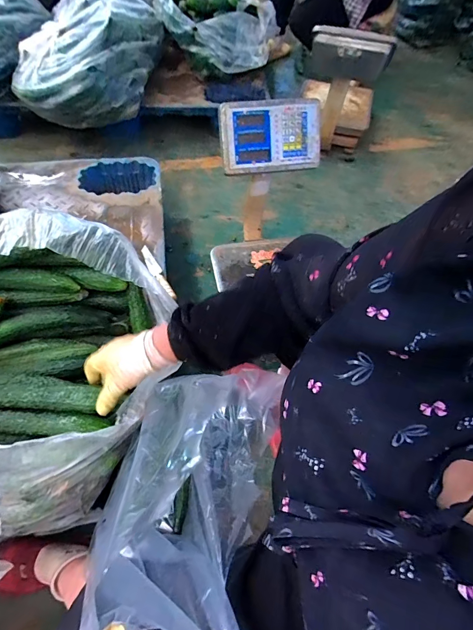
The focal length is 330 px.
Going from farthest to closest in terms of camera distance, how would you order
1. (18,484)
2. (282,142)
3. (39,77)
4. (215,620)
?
(39,77)
(282,142)
(18,484)
(215,620)

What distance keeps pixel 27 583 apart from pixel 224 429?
493 millimetres

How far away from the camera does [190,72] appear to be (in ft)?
4.282

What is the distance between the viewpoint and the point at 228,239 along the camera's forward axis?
1.160 metres

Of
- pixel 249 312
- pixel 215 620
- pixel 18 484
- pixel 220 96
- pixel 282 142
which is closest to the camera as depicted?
pixel 215 620

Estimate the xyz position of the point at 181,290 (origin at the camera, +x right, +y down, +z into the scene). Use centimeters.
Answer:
(-17.1, -7.2, 99.9)

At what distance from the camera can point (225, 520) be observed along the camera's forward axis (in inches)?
14.74

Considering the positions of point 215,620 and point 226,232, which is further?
point 226,232

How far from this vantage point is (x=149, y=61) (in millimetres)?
1171

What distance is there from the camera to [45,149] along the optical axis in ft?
4.391

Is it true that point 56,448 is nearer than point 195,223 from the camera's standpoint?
Yes

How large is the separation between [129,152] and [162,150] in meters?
0.144

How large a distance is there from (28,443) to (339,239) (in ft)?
3.571

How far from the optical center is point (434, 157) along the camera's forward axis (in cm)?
155.7

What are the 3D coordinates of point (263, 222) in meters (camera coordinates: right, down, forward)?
(0.093, -0.331, 1.211)

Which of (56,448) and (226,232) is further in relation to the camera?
(226,232)

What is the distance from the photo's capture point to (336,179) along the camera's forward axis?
55.01 inches

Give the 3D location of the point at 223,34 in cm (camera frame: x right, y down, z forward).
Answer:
(-5.2, -96.8, 118.6)

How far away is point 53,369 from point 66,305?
0.151 m

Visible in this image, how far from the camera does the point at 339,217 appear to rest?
1.233 metres

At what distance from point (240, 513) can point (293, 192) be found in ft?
3.908

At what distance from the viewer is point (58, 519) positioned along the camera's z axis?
1.624 ft

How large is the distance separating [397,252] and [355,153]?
4.630 ft
